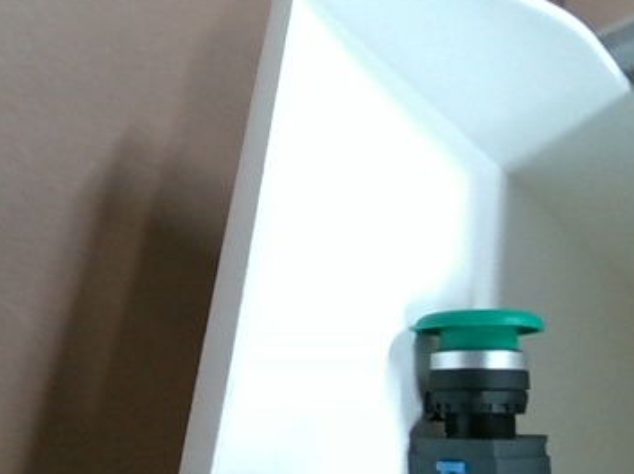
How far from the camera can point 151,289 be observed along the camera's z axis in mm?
259

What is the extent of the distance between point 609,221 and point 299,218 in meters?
0.140

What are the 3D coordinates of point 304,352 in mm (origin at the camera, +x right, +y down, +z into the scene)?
(-4, 34, 201)

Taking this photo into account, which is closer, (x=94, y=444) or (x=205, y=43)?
(x=94, y=444)

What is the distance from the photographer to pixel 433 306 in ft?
0.796

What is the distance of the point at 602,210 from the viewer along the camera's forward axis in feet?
0.936

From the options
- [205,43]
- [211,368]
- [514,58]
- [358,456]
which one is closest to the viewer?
[211,368]

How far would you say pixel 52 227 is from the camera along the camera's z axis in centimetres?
23.4

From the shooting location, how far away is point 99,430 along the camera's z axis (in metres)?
0.229

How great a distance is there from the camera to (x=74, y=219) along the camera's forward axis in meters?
0.241

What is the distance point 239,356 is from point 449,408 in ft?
0.289

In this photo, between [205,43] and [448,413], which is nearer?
[448,413]

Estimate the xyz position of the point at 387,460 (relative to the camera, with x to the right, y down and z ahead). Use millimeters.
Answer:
(21, 68, 211)

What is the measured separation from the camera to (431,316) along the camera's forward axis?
227 mm

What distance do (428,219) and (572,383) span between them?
0.084m

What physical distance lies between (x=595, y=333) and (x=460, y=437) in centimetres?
9.7

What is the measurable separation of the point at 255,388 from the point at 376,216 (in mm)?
77

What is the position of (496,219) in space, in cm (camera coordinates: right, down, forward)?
(6.7, -0.6, 27.5)

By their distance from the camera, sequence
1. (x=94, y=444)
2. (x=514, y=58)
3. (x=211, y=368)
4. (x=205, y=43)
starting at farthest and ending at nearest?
(x=205, y=43) > (x=514, y=58) > (x=94, y=444) > (x=211, y=368)

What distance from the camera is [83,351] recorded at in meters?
0.231

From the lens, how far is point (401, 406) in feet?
0.724

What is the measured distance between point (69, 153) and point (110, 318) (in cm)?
6.2

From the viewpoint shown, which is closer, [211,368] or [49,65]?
[211,368]
